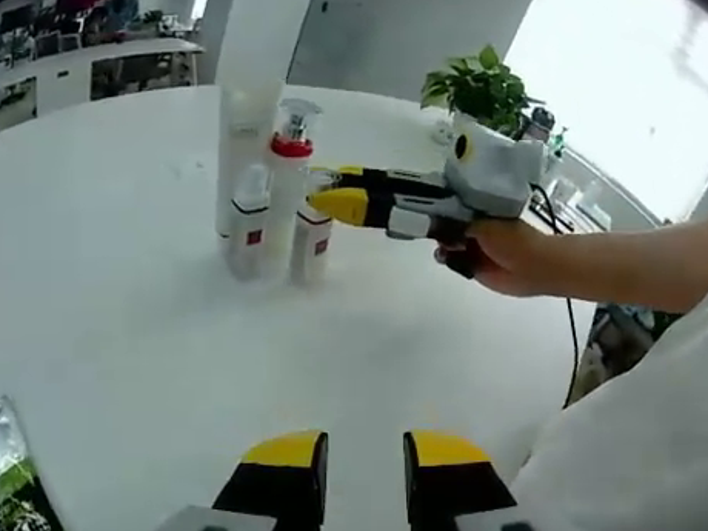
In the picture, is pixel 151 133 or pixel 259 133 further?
pixel 151 133

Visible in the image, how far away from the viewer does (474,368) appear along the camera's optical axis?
312 millimetres

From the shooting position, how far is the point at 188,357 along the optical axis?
23.2 centimetres

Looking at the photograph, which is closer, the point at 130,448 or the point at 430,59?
the point at 130,448

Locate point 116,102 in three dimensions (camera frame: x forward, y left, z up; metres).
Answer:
(0.611, 0.631, 0.444)

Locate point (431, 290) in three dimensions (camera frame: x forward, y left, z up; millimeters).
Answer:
(388, -95, -30)

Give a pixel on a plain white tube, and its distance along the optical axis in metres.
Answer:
(247, 148), 0.257 metres

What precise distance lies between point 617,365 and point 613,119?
1.580 meters

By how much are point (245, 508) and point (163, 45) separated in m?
2.717

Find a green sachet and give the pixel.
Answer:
[8, 502]

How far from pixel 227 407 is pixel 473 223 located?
0.803 ft

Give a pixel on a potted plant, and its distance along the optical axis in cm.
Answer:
(477, 94), 84.7 cm

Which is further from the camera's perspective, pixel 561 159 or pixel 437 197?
pixel 561 159

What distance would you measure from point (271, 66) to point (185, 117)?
88.94 inches

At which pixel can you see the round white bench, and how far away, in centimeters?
[131,356], 21.2 centimeters

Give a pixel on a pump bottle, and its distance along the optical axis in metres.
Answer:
(313, 236), 0.309 metres

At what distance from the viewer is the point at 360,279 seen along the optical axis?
0.365 m

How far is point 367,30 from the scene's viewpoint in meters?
2.408

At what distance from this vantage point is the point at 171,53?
61.12 inches

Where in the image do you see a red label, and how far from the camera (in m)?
(254, 239), 0.289 m

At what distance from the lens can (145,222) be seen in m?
0.328

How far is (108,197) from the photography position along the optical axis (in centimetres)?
34.0

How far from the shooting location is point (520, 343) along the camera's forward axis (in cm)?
36.1
